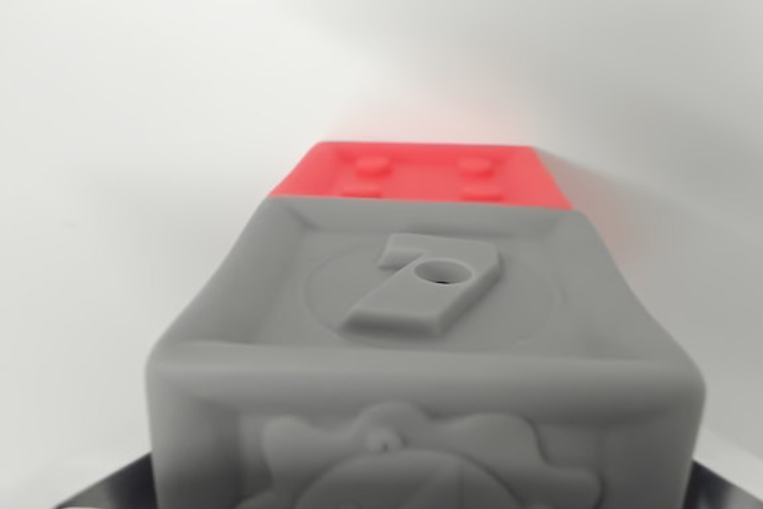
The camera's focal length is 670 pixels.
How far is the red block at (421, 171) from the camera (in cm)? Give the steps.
Real size ≈ 5.4 cm
Endpoints: (295, 167), (550, 177)
Apparent size = sqrt((550 - 295)^2 + (177 - 167)^2) = 255 px
Distance = focal length * real size / apparent size = 670 * 5.4 / 255 = 14.2 cm
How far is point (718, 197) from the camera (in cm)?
16.8
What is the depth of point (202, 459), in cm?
7.1
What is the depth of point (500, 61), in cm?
15.9
